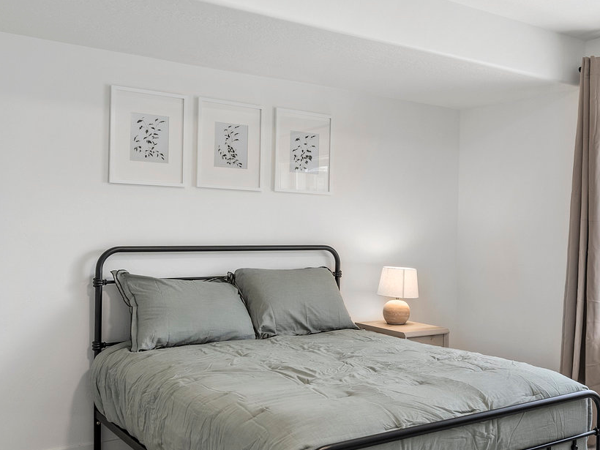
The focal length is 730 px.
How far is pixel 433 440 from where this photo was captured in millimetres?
2372

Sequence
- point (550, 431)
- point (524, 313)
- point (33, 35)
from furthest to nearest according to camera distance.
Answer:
point (524, 313), point (33, 35), point (550, 431)

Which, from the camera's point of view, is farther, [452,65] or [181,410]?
[452,65]

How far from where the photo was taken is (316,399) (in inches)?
99.5

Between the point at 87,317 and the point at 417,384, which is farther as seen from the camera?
the point at 87,317

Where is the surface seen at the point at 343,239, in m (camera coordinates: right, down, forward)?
(0.31, 0.10, 4.74)

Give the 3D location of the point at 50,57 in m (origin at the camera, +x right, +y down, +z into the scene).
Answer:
(-1.20, -0.83, 3.84)

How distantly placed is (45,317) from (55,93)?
1.11m

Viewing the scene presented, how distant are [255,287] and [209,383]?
1.24 metres

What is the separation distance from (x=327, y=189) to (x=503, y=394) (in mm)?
2264

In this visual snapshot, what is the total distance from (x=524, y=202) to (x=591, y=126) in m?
0.77

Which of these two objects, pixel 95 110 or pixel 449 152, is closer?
pixel 95 110

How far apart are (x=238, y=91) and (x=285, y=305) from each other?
1281 millimetres

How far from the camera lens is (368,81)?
14.3 ft

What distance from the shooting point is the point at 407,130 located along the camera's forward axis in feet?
16.3

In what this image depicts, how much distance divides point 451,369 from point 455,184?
2.43 m

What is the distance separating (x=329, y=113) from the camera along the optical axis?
4.65 m

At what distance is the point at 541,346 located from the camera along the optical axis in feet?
14.6

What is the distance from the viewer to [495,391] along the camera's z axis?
265 cm

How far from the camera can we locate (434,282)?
5089 millimetres

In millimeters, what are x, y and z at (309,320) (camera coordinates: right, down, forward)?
(76, 531, 4066)

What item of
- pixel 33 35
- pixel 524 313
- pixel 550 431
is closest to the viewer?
pixel 550 431

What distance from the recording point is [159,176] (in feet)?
13.6
